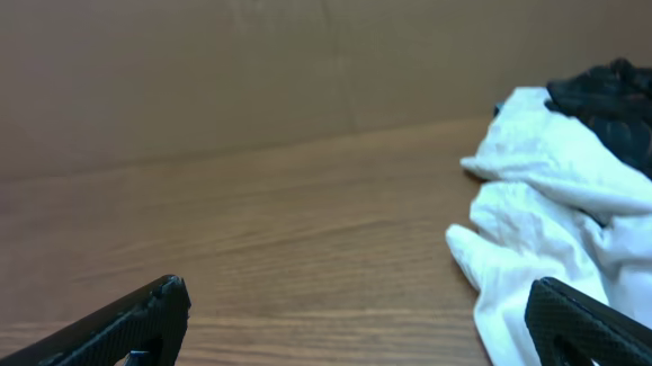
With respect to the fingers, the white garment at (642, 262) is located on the right.
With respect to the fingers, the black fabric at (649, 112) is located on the right.
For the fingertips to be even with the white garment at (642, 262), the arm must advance 108 millimeters.
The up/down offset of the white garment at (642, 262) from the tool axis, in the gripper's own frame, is 79 millimeters down.
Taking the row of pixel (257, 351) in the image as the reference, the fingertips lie above it.
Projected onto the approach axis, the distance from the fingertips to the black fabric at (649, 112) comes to 302 millimeters.
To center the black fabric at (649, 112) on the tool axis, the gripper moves 308 millimeters right and 40 millimeters down.
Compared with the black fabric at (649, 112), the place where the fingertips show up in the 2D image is lower.
